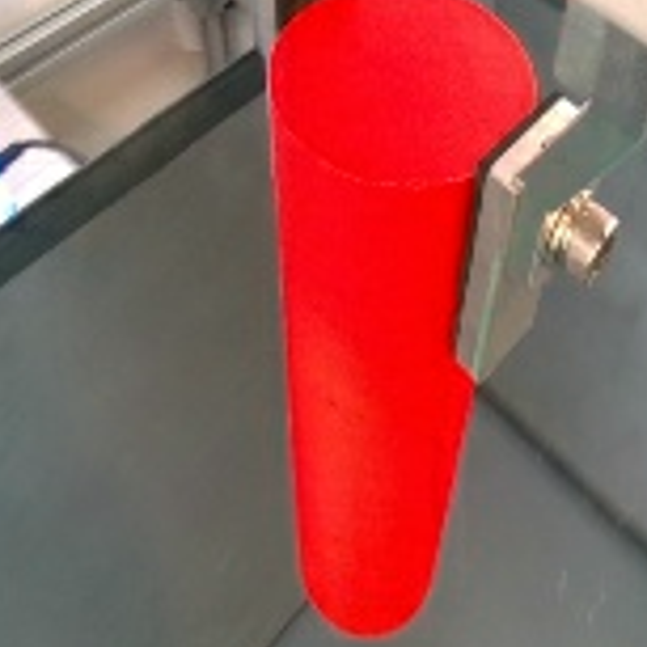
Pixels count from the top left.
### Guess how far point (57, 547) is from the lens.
About 33.0 cm

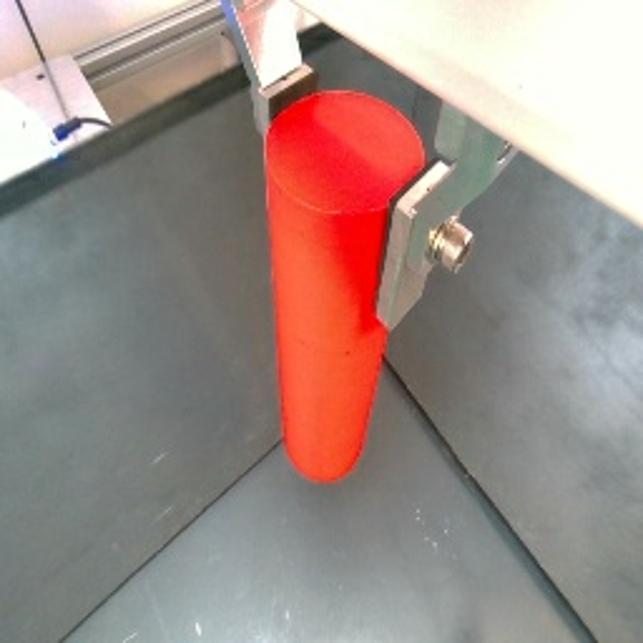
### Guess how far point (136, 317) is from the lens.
About 28.0 cm

